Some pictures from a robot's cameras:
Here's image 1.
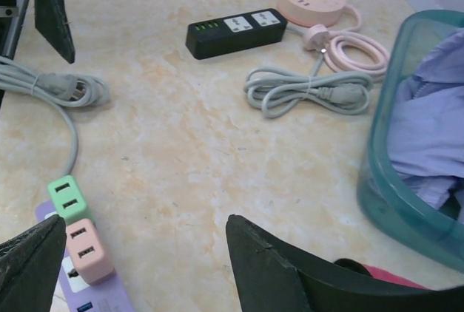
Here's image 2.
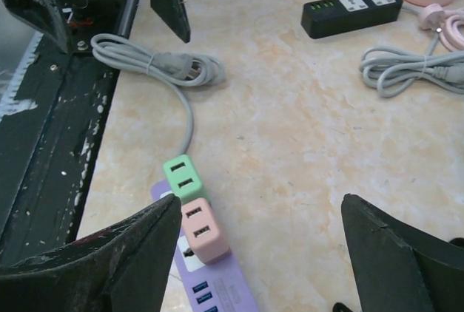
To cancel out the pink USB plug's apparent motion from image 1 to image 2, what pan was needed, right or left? right
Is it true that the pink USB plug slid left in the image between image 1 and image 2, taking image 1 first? no
